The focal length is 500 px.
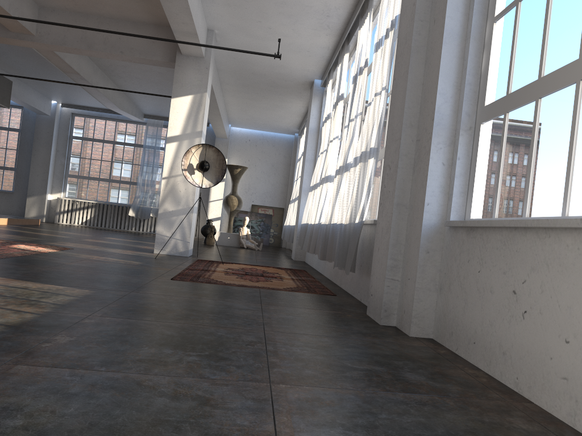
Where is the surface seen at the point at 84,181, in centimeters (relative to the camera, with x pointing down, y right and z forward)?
(-161, -771, 1702)

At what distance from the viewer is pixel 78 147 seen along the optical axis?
16978 mm

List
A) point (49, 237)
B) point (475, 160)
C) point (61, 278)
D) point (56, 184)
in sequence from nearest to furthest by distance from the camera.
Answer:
1. point (475, 160)
2. point (61, 278)
3. point (49, 237)
4. point (56, 184)

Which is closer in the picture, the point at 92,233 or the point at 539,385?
the point at 539,385

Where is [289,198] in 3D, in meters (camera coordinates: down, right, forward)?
(-1.04, -0.80, 17.50)

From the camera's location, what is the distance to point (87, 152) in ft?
55.8

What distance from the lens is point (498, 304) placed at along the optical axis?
109 inches

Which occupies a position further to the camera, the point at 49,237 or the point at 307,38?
the point at 49,237

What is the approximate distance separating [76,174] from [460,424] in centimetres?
1748

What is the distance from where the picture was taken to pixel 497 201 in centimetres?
316

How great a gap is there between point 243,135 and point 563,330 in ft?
53.4

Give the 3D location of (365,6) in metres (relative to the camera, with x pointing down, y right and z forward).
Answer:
(-3.09, 0.74, 6.99)

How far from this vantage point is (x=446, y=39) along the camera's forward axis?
3671 millimetres

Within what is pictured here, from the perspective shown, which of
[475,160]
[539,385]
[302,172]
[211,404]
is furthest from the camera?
[302,172]

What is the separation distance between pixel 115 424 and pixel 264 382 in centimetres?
73

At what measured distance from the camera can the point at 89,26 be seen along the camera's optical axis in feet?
28.5

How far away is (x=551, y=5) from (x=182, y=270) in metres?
5.00

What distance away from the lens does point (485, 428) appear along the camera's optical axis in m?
1.94

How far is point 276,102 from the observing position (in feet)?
43.7

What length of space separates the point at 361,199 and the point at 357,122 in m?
1.51

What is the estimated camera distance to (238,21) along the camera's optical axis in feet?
27.1

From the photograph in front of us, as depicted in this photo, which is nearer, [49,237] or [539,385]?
[539,385]

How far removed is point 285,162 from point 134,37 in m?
9.37
